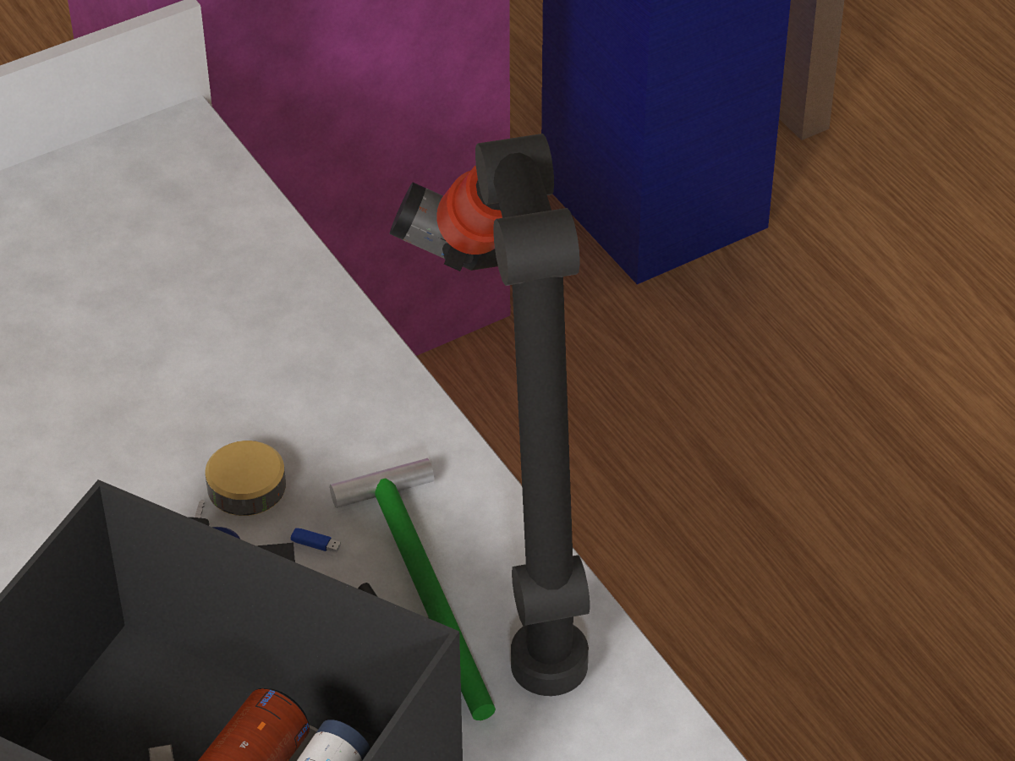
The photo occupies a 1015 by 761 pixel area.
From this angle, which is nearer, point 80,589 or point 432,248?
point 80,589

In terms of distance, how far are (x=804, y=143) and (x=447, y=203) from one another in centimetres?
207.8

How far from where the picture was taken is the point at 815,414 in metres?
4.053

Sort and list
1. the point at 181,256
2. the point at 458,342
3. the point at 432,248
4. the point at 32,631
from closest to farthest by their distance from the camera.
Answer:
1. the point at 32,631
2. the point at 432,248
3. the point at 181,256
4. the point at 458,342

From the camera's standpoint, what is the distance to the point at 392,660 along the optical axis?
93.52 inches

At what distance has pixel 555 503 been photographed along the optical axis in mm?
2364

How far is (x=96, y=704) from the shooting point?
2.510m

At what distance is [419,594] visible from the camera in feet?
8.508

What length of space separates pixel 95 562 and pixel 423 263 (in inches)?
62.99

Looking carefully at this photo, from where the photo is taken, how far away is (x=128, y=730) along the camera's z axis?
2488 mm

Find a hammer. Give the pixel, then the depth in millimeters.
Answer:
[416,560], 2611 millimeters

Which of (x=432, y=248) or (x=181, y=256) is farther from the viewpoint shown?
(x=181, y=256)

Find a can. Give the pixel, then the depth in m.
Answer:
(245, 478), 2.678 m

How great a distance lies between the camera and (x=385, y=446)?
275.7 centimetres

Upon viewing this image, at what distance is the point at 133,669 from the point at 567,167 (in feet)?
6.427

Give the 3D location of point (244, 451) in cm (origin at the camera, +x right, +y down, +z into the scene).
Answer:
(-28.5, 7.6, 270.5)

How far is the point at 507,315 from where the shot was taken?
4204mm

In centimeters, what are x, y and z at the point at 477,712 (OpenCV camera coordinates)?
(-3.0, 33.0, 248.6)

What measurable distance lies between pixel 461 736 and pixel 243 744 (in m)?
0.237
